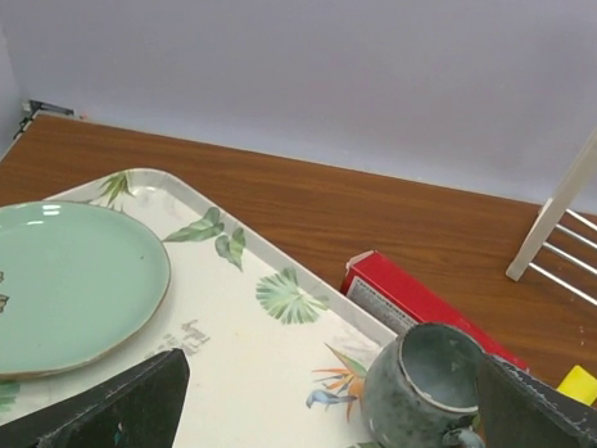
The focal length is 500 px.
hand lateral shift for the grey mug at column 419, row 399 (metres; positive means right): 0.051
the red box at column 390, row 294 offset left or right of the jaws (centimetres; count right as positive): 4.1
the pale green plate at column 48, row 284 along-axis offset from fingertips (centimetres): 20.1
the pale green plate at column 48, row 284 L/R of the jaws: left
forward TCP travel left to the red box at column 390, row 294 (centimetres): 22.6
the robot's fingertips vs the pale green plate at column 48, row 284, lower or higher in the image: lower
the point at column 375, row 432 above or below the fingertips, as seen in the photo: below
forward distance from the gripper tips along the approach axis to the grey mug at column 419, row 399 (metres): 0.089
